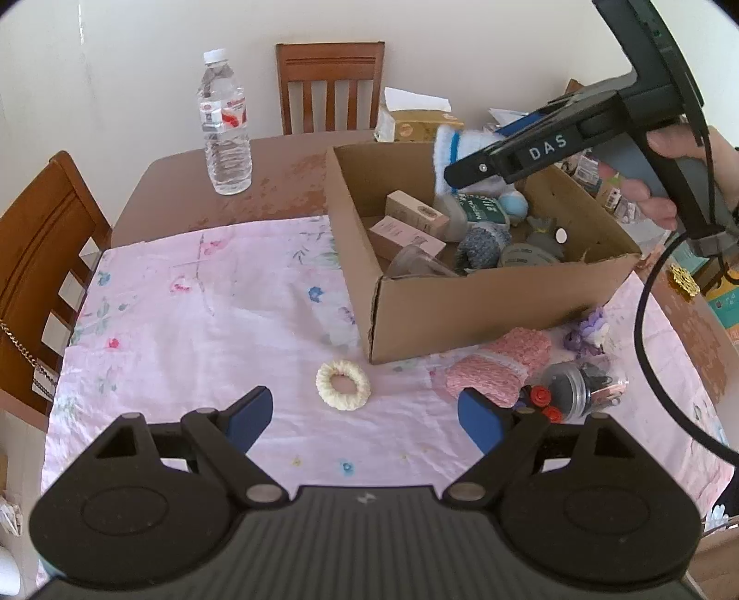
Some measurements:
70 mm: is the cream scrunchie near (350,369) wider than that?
no

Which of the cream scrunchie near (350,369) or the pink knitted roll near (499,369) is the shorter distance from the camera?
the pink knitted roll

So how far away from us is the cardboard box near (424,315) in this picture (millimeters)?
253 mm

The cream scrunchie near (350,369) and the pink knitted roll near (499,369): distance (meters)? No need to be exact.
0.12 m

